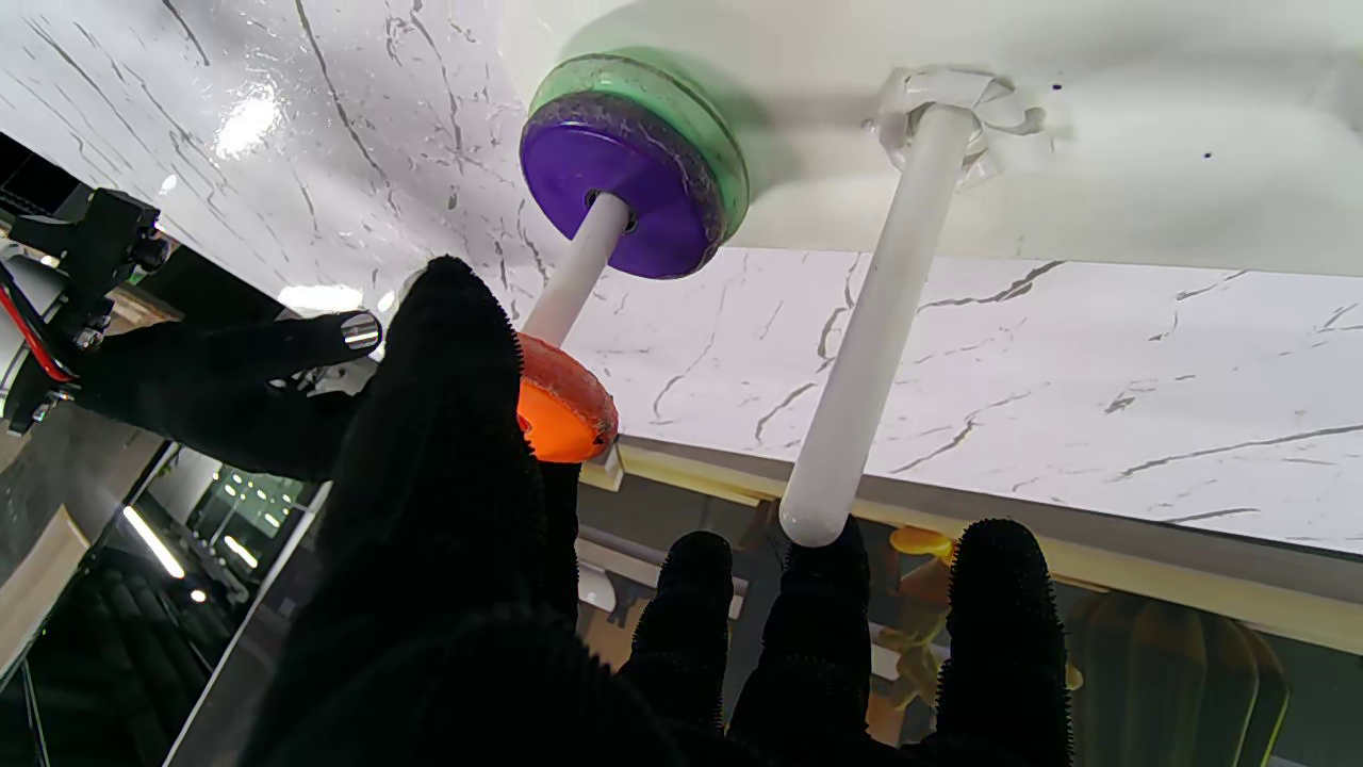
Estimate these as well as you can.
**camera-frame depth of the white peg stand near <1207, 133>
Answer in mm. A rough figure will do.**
Approx. 96 mm

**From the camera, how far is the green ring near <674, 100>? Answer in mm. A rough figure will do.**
Approx. 125 mm

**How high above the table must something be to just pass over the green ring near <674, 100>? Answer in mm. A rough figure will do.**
Approx. 48 mm

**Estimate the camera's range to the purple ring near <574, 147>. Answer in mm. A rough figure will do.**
Approx. 132 mm

